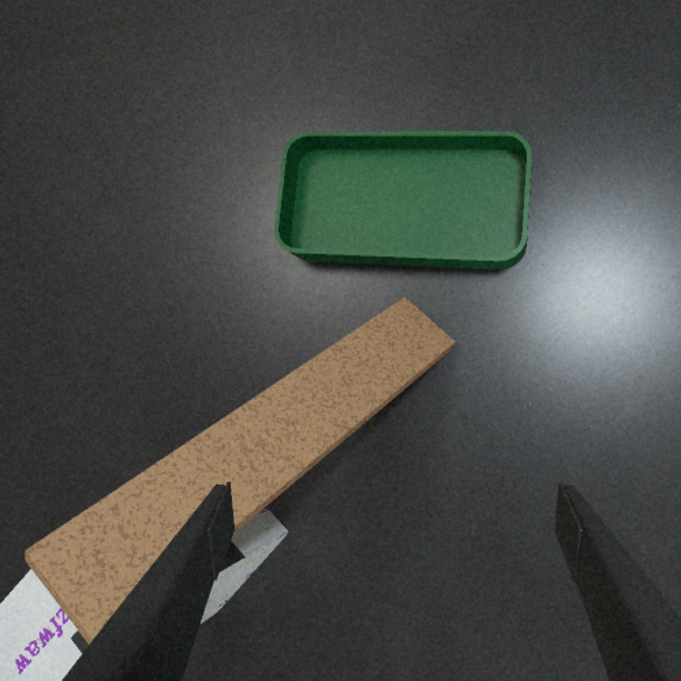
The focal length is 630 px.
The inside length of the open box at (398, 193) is 15.6 centimetres.
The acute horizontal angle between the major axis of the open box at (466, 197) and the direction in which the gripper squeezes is 5°.
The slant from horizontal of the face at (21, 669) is 0°.
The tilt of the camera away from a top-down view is 17°.
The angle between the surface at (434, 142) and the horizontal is 89°.
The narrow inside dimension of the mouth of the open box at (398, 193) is 7.6 centimetres.
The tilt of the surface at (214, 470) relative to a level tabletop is 48°.
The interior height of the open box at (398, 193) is 2.4 centimetres.
